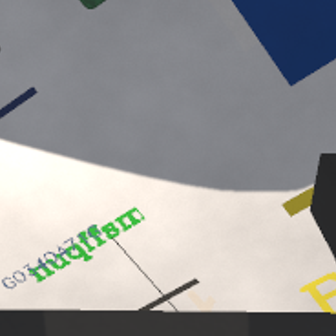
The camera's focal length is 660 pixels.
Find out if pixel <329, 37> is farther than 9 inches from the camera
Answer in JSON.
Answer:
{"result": true}
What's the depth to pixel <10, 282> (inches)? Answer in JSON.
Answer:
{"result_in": 13.7}
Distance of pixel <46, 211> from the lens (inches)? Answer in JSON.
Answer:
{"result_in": 12.9}
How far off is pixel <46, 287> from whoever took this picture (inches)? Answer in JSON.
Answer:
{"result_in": 13.8}
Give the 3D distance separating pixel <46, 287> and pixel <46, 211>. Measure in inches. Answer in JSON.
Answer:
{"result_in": 1.9}
